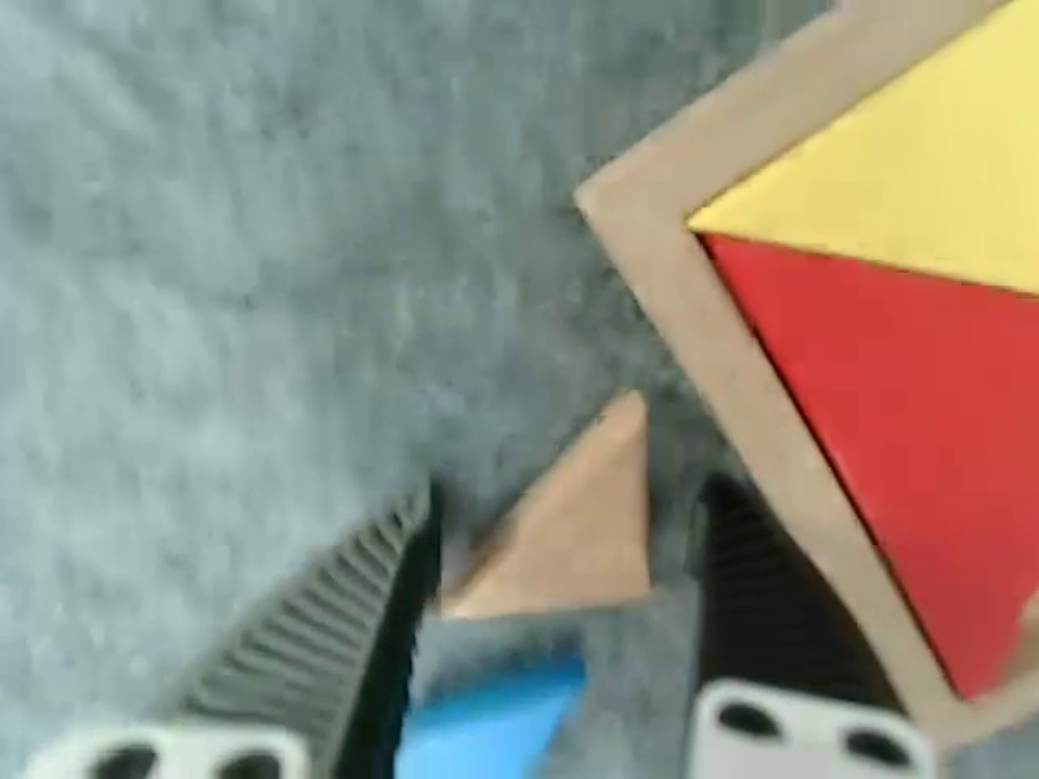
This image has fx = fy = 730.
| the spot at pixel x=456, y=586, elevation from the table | 0.0 centimeters |
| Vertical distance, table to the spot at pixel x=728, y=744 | 5.2 centimeters |
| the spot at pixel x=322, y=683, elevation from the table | 4.0 centimeters |
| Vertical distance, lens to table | 10.3 centimeters |
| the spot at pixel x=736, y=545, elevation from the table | 1.7 centimeters |
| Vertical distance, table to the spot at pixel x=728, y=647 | 3.7 centimeters |
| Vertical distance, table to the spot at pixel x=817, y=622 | 3.4 centimeters |
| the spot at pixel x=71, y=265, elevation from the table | 0.0 centimeters |
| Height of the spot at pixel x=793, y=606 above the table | 3.0 centimeters |
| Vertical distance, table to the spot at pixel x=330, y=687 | 4.1 centimeters |
